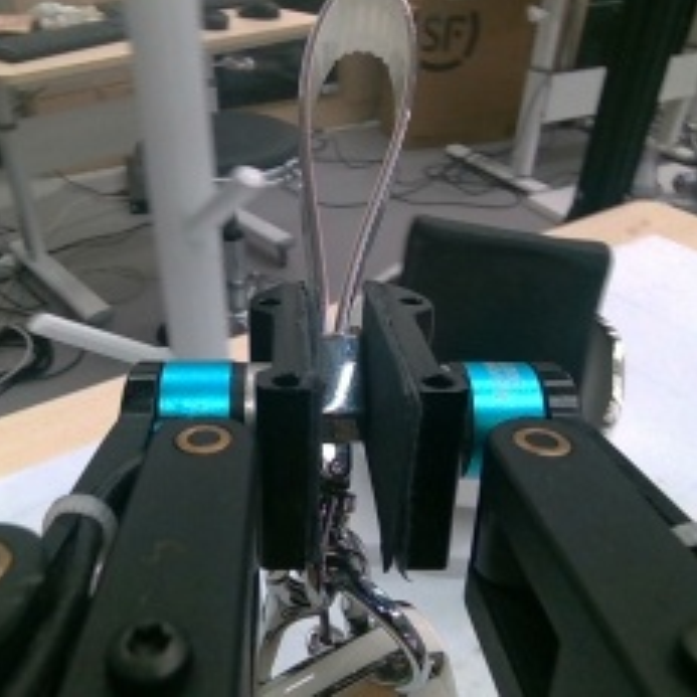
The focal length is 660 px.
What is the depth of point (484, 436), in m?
0.081
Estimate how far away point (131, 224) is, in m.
2.157
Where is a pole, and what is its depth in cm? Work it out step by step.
Location: (179, 155)
Edges: (146, 168), (213, 161)
Span in the image = sqrt((213 - 146)**2 + (168 - 161)**2) = 67 px
Physical span ~ 2.0 cm
Distance from the camera = focal length * physical span / span in the image = 660 * 2.0 / 67 = 19.7 cm
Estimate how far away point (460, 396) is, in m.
0.078
